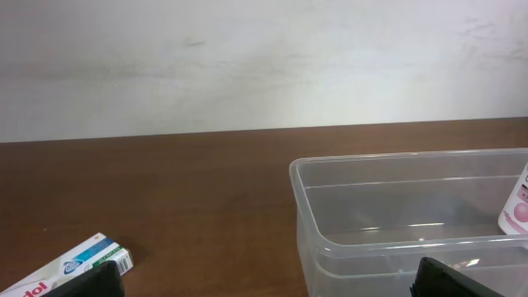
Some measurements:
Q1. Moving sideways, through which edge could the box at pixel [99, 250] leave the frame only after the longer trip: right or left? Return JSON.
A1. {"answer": "right"}

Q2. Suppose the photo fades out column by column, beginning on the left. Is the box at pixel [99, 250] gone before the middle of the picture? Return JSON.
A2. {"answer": "yes"}

